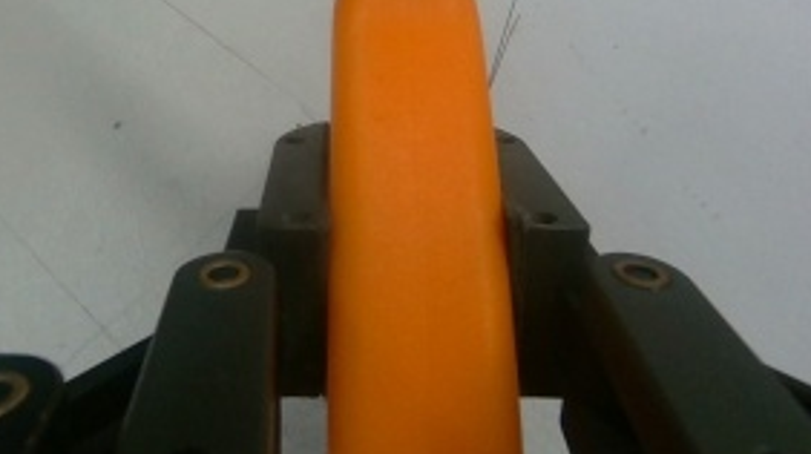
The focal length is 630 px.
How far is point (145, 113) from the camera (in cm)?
20.9
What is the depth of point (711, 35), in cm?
23.9
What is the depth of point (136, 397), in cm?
5.4
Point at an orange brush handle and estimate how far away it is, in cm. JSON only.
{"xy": [421, 372], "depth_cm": 7.2}
